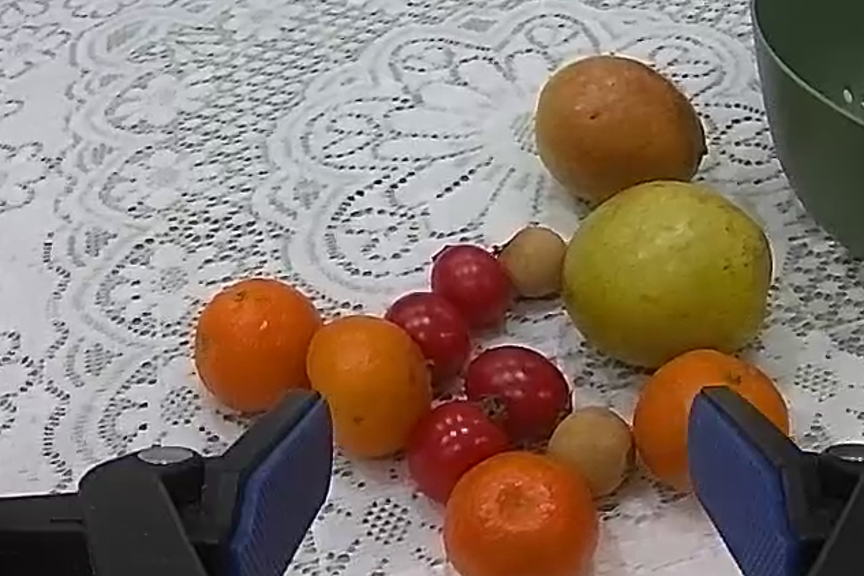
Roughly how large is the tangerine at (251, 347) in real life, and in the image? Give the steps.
True size ≈ 4.5 cm
Edge pixels: (237, 411), (268, 280)
Apparent size = sqrt((268 - 237)^2 + (411 - 280)^2) = 135 px
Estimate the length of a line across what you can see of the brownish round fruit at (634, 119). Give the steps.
True size ≈ 6.3 cm
Edge pixels: (536, 145), (691, 105)
Apparent size = sqrt((691 - 536)^2 + (145 - 105)^2) = 160 px
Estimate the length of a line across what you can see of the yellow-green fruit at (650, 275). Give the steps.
True size ≈ 6.8 cm
Edge pixels: (564, 275), (771, 275)
Apparent size = 771 - 564 = 207 px
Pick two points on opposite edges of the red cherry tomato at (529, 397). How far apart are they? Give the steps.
True size ≈ 3.4 cm
Edge pixels: (479, 353), (557, 422)
Apparent size = sqrt((557 - 479)^2 + (422 - 353)^2) = 104 px
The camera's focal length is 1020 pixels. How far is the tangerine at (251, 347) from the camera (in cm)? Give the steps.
Depth = focal length * true size / apparent size = 1020 * 4.5 / 135 = 34.0 cm
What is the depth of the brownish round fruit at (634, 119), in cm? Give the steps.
Depth = focal length * true size / apparent size = 1020 * 6.3 / 160 = 40.2 cm
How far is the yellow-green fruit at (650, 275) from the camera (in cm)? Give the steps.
Depth = focal length * true size / apparent size = 1020 * 6.8 / 207 = 33.5 cm
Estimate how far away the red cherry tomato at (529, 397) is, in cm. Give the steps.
Depth = focal length * true size / apparent size = 1020 * 3.4 / 104 = 33.3 cm
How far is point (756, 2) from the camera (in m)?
0.393
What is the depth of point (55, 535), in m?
0.089
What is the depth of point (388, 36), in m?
0.555
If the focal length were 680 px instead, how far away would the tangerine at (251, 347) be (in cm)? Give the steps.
Depth = focal length * true size / apparent size = 680 * 4.5 / 135 = 22.7 cm
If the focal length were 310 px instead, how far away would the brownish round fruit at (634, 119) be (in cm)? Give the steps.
Depth = focal length * true size / apparent size = 310 * 6.3 / 160 = 12.2 cm
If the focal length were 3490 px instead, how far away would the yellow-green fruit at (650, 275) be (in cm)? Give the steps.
Depth = focal length * true size / apparent size = 3490 * 6.8 / 207 = 114.6 cm
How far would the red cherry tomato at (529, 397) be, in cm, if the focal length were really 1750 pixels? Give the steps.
Depth = focal length * true size / apparent size = 1750 * 3.4 / 104 = 57.2 cm
